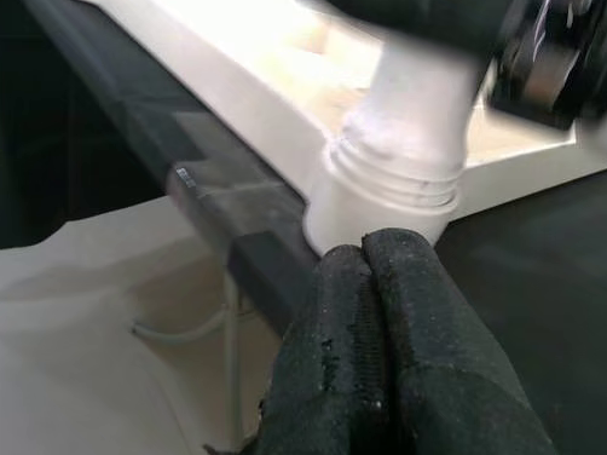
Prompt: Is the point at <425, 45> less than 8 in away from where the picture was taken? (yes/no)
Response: yes

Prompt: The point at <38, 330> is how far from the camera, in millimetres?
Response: 911 mm

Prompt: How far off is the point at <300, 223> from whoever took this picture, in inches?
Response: 9.3 in

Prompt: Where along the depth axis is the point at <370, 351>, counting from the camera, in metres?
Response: 0.065 m

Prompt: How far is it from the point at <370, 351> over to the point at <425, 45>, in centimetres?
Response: 10.0 cm

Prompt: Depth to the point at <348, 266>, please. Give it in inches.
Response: 3.2 in

